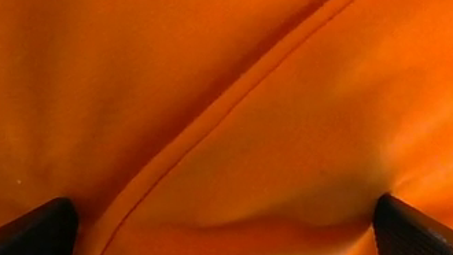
distance gripper fingertips→the cloth at pixel (x=240, y=78), in centimetres? A rough figure will do. Answer: 4 cm
